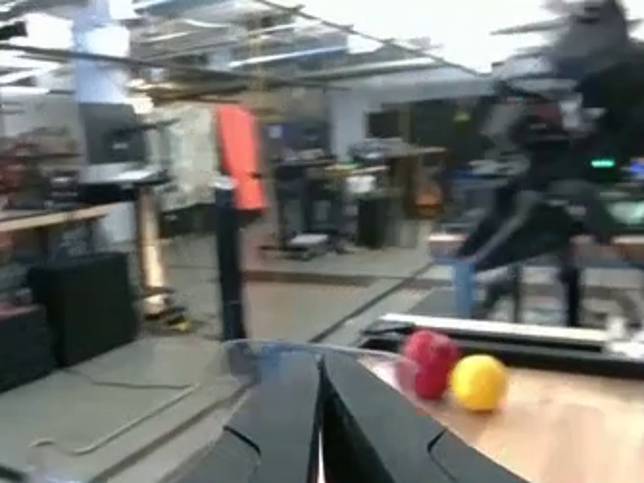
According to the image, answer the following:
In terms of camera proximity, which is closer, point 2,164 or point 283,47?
point 2,164

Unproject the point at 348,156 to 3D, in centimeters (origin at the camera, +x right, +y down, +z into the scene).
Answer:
(21.8, -71.9, 543.7)

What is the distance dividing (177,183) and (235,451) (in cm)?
437.6

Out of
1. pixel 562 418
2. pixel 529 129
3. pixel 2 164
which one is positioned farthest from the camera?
pixel 2 164

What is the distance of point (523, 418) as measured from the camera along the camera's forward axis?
23.72 inches

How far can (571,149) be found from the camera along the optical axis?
1.803ft

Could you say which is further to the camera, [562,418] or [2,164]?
[2,164]

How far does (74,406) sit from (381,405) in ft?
10.136

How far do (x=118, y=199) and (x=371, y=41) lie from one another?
2579 mm

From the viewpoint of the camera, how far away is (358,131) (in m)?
5.417

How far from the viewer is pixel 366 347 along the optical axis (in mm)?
809

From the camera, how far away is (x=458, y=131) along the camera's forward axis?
5332mm

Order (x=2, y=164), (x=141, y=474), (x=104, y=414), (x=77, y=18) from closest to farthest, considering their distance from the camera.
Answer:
(x=141, y=474)
(x=104, y=414)
(x=2, y=164)
(x=77, y=18)

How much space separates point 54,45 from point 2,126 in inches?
33.22

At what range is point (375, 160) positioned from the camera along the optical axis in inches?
213.53

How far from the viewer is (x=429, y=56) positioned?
5.332 meters

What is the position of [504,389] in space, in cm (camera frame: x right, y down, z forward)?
(17.9, 14.7, 62.4)

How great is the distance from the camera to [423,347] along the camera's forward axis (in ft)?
2.156

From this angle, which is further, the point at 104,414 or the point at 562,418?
the point at 104,414

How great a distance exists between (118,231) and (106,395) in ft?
4.741

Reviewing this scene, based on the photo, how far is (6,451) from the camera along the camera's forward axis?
238.7 cm

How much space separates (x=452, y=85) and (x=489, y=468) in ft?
18.206

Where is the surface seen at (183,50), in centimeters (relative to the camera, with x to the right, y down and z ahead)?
(-120.5, -164.3, 538.6)
